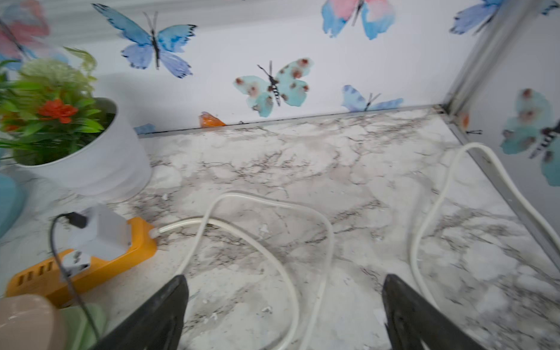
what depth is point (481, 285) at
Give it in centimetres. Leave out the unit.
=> 23.0
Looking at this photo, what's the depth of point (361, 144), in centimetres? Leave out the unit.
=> 36.8
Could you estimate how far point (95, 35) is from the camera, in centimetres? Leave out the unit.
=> 31.7
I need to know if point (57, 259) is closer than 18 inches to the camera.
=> yes
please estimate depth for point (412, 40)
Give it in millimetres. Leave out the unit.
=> 337
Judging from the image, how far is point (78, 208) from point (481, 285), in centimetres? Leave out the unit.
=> 58.0
